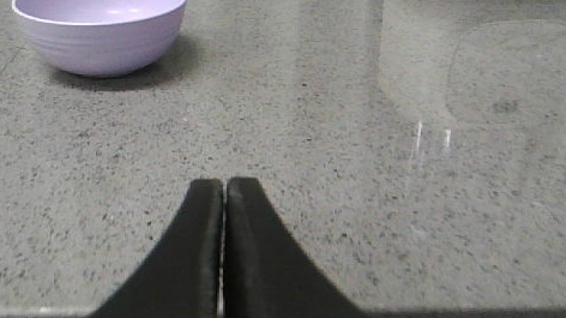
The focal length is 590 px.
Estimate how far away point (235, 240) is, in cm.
9.4
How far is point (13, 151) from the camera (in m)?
0.365
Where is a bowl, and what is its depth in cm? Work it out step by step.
Pixel: (97, 25)
Edges: (19, 25), (180, 25)
Span in the image = 180 − 19 = 161 px
Physical span ≈ 11.5 cm
Distance from the camera = focal length × physical span / span in the image = 590 × 11.5 / 161 = 42.1 cm
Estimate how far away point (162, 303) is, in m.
0.074
